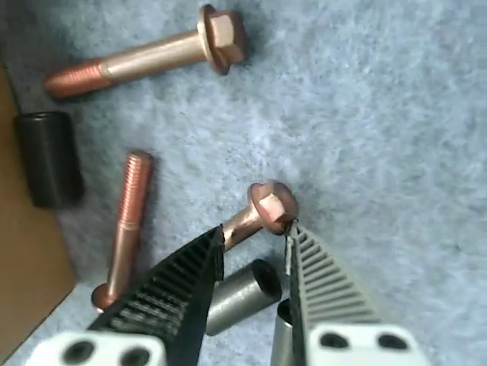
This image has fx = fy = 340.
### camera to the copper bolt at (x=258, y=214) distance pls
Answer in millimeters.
~121 mm

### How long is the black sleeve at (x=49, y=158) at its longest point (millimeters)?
~37 mm

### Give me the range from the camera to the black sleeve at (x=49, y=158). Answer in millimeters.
~127 mm

